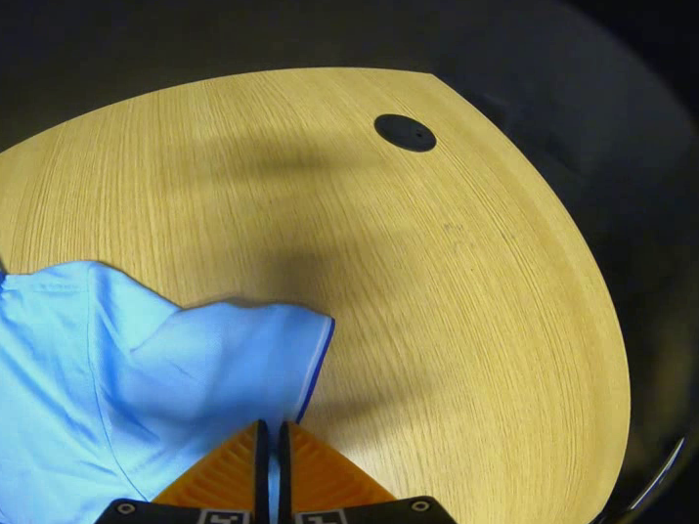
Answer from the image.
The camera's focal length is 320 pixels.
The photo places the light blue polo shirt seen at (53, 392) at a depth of 9.7 cm.
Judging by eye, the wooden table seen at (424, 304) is 16.8 cm from the camera.
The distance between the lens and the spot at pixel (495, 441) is 13.7 cm.
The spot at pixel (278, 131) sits 21.5 cm from the camera.
